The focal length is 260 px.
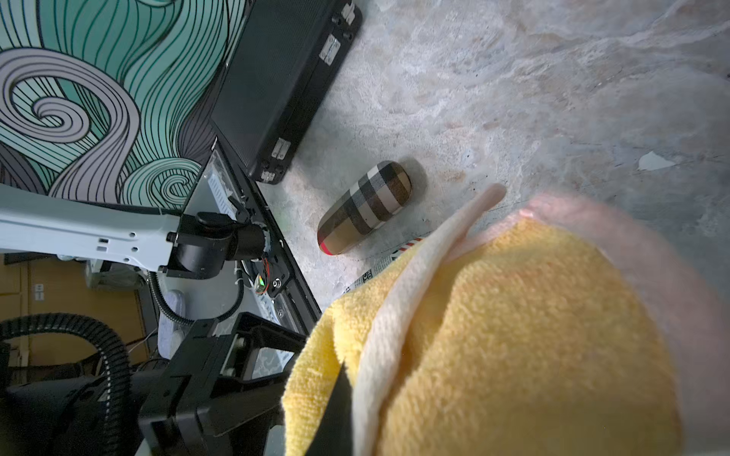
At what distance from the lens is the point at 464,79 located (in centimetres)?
31.1

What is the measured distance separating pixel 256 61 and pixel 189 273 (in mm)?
343

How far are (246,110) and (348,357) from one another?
48.0 centimetres

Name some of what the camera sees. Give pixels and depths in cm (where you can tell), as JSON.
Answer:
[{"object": "cloth", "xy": [514, 335]}, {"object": "plaid oblong case", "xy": [365, 207], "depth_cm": 32.8}]

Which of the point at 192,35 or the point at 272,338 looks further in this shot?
the point at 192,35

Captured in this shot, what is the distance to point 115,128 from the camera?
20.15 inches

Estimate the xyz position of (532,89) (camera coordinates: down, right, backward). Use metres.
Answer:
(-0.134, 0.171, -0.271)

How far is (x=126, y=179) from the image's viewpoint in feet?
1.905

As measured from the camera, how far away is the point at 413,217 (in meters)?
0.333

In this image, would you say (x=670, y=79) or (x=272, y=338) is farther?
(x=670, y=79)

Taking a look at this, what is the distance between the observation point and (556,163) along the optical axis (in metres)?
0.255

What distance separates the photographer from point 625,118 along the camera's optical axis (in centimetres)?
23.0

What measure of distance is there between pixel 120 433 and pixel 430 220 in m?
0.300

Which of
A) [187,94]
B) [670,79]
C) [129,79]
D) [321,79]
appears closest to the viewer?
[670,79]

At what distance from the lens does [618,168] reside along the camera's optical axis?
23.0 cm

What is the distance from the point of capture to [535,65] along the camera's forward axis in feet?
0.891

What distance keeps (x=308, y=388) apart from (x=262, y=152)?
0.403 m

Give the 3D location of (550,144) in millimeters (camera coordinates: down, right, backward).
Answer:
(-76, 182, -259)
